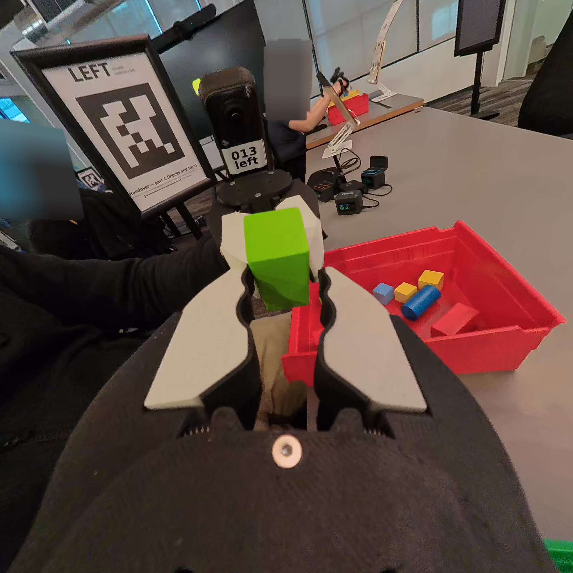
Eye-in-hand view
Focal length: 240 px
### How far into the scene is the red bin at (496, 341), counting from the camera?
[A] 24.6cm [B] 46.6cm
[A] 24.6cm

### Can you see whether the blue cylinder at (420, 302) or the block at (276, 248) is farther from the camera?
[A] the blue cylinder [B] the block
[A] the blue cylinder

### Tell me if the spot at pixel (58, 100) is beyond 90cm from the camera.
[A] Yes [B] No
[B] No

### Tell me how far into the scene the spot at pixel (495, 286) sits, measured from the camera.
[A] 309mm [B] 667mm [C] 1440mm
[A] 309mm

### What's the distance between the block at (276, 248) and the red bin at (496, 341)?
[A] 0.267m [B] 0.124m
[A] 0.267m

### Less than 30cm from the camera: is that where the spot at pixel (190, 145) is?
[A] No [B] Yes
[A] No

